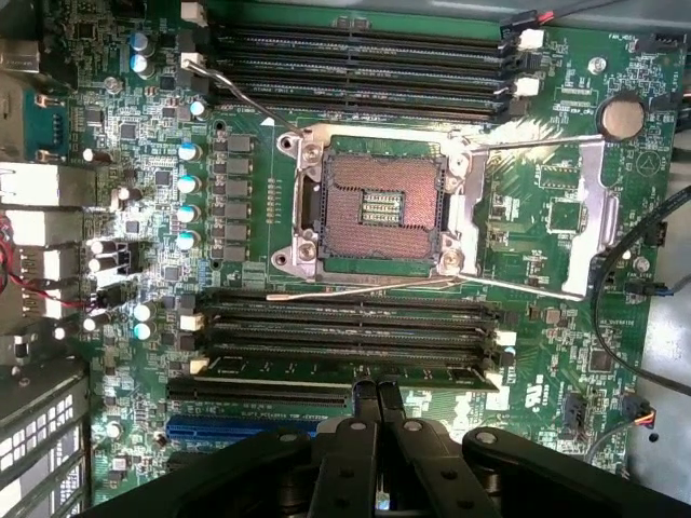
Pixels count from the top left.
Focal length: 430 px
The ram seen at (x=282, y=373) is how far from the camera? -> Approximately 7.6in.
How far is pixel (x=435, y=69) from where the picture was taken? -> Approximately 7.8in.
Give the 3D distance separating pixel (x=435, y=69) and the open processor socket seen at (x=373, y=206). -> Approximately 2.7in.
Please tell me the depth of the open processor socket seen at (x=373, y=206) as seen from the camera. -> Approximately 8.1in.
